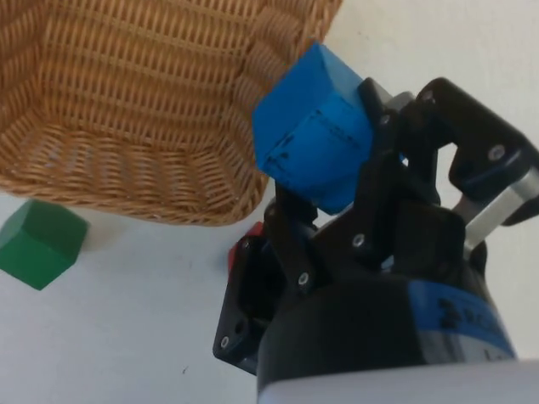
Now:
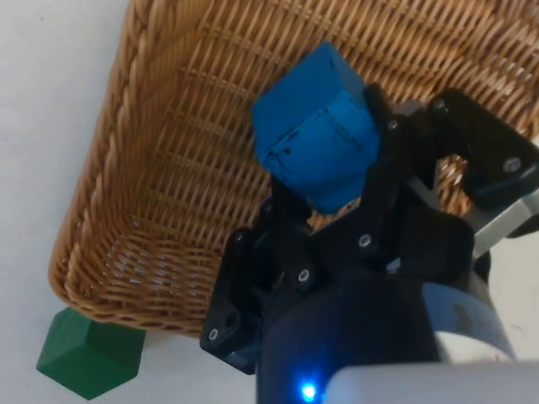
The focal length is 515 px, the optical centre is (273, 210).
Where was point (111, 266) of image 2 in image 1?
[26, 152]
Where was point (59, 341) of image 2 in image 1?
[4, 237]
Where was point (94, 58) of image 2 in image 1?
out of view
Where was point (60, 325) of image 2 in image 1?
[7, 226]
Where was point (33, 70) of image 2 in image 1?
out of view
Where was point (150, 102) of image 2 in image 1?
out of view
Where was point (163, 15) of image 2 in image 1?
out of view
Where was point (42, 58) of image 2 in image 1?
out of view
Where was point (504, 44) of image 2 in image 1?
out of view
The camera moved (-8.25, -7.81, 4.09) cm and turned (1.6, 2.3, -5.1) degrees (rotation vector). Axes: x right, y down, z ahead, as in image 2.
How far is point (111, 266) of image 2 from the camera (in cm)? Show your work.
Match in image 1: (26, 152)
Lens distortion: small
With the camera's turn undone = (26, 152) rotated by (-1.6, -2.3, 5.1) degrees = (7, 142)
Shift in y = 142 - 266 = -124 px
Pixels from centre = 142 - 210 = -68 px
Depth = (focal length · move down - pixels from centre · move ahead) / shift = (515 · (-7.81) - (-68) · 4.09) / (-124) = (-4022.15 - (-278.12)) / (-124) = -3744.03 / (-124) = 30.2 cm
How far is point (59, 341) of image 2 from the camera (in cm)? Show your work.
Match in image 1: (4, 237)
Lens distortion: small
With the camera's turn undone = (4, 237) rotated by (-1.6, -2.3, 5.1) degrees = (-25, 227)
Shift in y = 227 - 341 = -114 px
Pixels from centre = 227 - 210 = 17 px
Depth = (focal length · move down - pixels from centre · move ahead) / shift = (515 · (-7.81) - 17 · 4.09) / (-114) = (-4022.15 - 69.53) / (-114) = -4091.68 / (-114) = 35.9 cm
